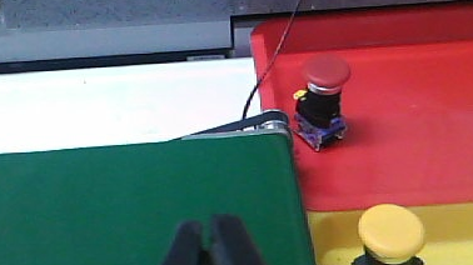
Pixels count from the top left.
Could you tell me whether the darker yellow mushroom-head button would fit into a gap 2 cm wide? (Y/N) N
